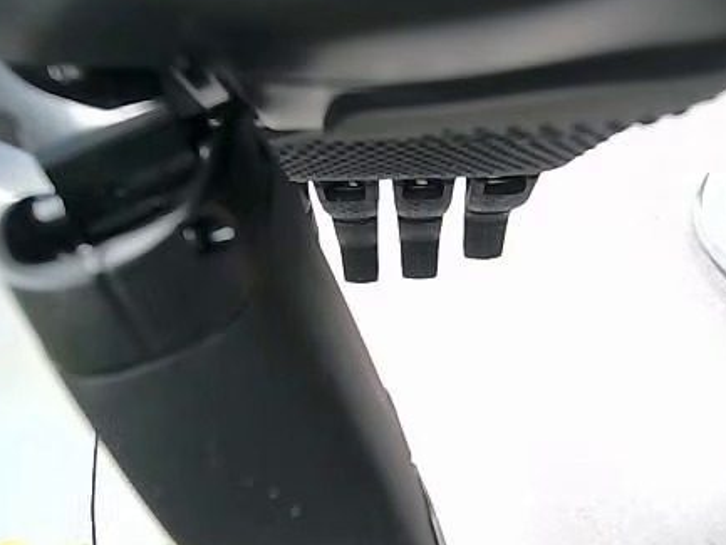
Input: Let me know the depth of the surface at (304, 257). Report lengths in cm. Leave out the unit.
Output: 8
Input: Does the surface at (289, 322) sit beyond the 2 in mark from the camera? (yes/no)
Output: Yes.
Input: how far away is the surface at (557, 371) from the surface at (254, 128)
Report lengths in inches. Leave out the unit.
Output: 26
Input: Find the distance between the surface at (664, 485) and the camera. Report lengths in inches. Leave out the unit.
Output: 21
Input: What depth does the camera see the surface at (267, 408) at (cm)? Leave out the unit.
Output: 7
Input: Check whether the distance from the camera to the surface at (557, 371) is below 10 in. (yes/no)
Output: No.
